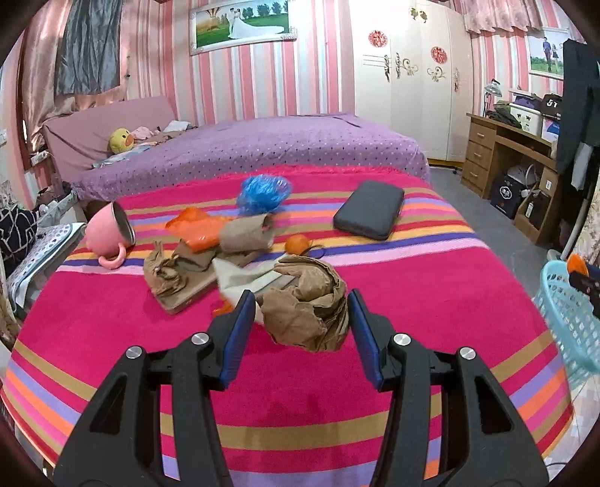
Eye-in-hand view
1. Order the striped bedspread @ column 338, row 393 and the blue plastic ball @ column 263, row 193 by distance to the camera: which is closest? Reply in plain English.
It looks like the striped bedspread is nearer.
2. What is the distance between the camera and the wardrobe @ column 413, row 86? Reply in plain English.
Its depth is about 73.6 in.
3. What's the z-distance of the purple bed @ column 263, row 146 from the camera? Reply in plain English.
The purple bed @ column 263, row 146 sits about 38.7 in away.
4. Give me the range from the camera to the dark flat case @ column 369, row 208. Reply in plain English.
12.9 in.
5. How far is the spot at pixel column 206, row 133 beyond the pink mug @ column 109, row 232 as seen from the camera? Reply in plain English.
53.1 in.
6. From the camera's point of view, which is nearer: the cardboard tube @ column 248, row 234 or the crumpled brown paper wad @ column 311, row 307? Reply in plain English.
The crumpled brown paper wad, it seems.
